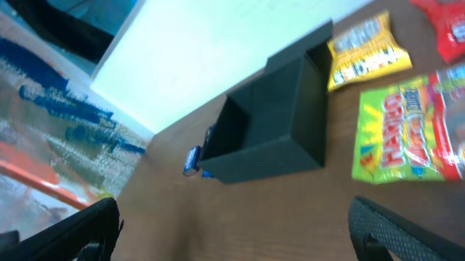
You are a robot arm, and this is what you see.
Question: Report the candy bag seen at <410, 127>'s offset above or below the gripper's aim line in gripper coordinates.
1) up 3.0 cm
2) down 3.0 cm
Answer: 2

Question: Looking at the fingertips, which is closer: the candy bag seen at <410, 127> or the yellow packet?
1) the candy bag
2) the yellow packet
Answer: 1

